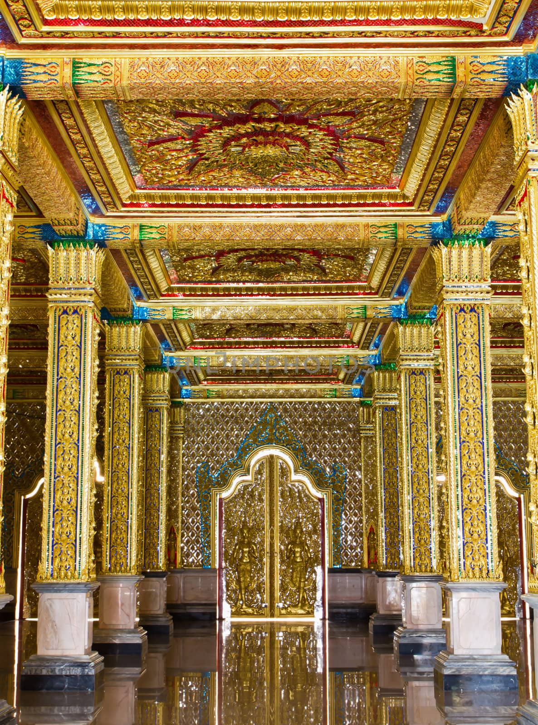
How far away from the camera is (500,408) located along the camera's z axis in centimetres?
1661

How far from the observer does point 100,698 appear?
24.6ft

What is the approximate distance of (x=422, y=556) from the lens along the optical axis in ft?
34.6

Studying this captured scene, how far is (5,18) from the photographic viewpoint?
5.23 metres

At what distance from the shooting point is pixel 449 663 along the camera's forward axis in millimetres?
7523

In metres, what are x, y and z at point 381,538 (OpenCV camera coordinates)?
(1.75, 2.74, 13.49)

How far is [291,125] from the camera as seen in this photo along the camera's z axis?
687 cm

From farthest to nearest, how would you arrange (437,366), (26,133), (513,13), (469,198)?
(437,366) → (469,198) → (26,133) → (513,13)

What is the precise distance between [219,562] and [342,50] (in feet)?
39.9

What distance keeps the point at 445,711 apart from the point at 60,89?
5.48 m

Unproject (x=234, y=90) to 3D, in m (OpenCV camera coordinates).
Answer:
(-0.23, -1.80, 5.76)

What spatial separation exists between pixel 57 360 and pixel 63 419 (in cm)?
57

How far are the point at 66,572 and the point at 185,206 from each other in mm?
3576

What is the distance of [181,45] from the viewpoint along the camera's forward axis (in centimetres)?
562

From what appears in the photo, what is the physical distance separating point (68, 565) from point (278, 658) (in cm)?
343

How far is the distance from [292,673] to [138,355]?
4.29m

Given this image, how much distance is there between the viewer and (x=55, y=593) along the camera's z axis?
7.66 metres

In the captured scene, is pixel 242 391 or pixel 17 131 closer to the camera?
pixel 17 131

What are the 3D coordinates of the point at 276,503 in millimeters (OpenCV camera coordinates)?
(150, 2677, 16438)

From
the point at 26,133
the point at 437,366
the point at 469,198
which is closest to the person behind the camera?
the point at 26,133

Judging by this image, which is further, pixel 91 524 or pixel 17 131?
pixel 91 524

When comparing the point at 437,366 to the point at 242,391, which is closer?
the point at 437,366

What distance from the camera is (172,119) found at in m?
6.72
